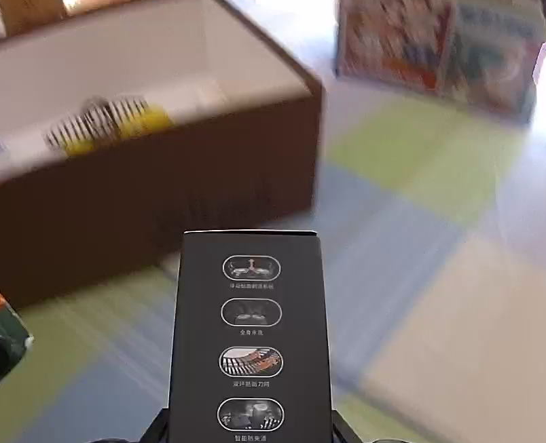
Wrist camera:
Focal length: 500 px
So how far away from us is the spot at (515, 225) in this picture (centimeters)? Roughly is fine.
40

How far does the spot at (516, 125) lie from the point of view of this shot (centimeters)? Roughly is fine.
51

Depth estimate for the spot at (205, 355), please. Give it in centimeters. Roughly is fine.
12

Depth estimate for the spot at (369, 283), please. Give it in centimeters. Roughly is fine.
35

